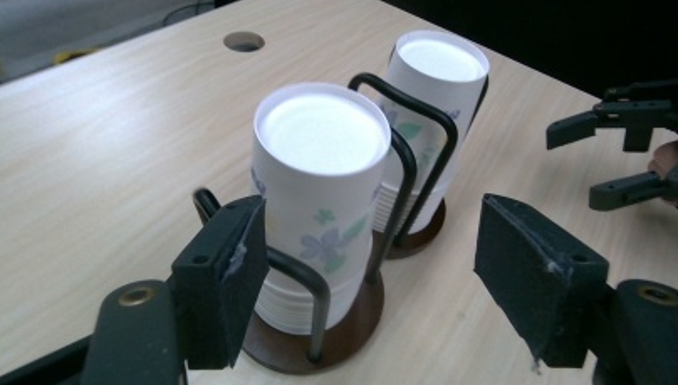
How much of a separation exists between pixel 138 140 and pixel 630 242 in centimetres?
44.8

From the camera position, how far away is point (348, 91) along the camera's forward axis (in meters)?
0.158

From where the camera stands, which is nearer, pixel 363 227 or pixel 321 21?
pixel 363 227

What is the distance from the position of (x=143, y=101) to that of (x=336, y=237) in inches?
11.61

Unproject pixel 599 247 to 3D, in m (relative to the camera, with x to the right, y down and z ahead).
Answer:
(0.228, 0.048, 0.316)

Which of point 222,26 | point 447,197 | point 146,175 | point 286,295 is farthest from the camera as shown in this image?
point 222,26

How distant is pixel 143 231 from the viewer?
0.265m

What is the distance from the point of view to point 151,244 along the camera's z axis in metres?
0.258

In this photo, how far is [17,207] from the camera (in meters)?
0.262

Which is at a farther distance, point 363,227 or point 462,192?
point 462,192

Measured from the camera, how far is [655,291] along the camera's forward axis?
0.063 metres

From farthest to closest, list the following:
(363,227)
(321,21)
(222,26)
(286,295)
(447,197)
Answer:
(321,21) > (222,26) > (447,197) > (286,295) > (363,227)

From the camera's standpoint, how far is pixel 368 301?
0.243m

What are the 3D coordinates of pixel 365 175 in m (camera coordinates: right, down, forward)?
(0.010, -0.006, 0.136)

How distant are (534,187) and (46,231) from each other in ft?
1.347

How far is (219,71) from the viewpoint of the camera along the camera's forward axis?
401 mm

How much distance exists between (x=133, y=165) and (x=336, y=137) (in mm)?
233

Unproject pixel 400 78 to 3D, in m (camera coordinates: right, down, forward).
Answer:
(0.034, -0.063, 0.202)

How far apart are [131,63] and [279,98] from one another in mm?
327

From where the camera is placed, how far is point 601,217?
0.340 m

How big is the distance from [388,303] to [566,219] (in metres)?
0.197

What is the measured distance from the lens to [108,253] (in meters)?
0.250

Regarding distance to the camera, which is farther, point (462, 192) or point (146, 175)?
point (462, 192)
